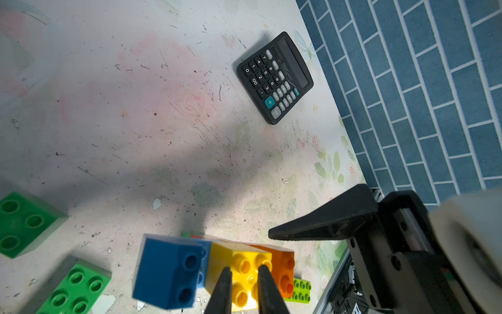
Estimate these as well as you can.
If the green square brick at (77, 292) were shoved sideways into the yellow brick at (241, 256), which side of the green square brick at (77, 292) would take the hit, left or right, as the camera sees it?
right
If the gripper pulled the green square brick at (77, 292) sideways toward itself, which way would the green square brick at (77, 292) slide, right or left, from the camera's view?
right
